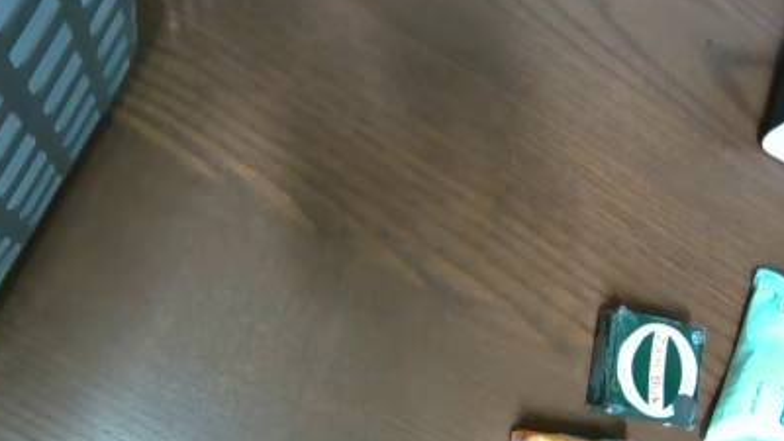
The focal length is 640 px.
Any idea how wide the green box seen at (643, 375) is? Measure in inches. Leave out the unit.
2.6
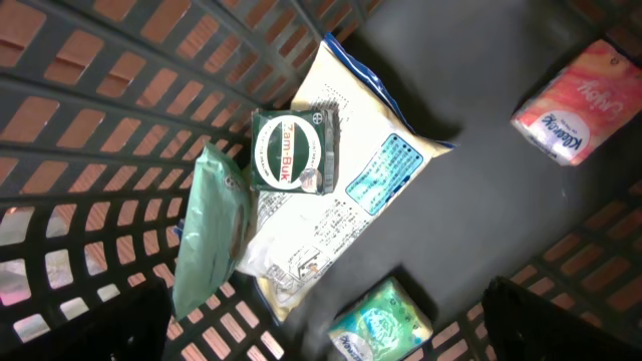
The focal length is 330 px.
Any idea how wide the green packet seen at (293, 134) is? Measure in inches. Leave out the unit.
2.6
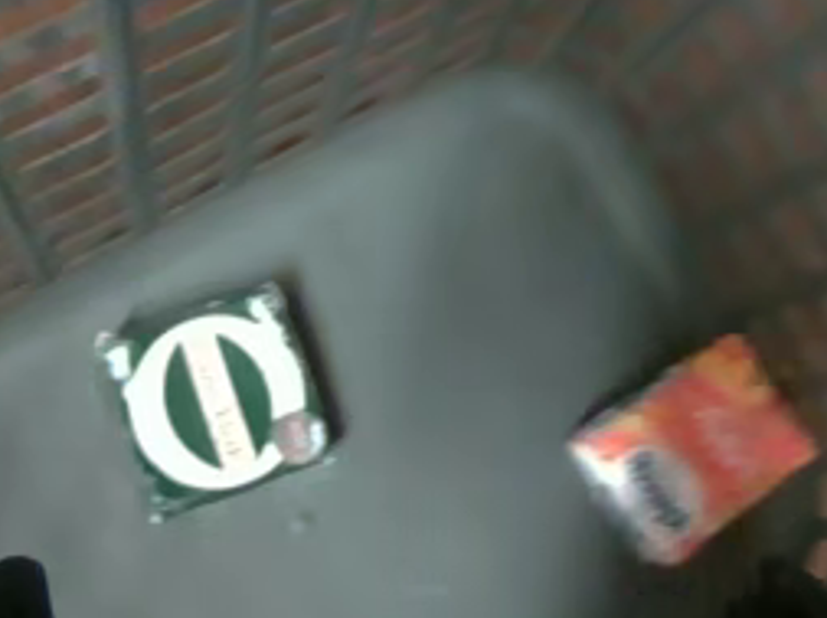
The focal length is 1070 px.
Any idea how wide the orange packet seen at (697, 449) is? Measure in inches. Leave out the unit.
2.0
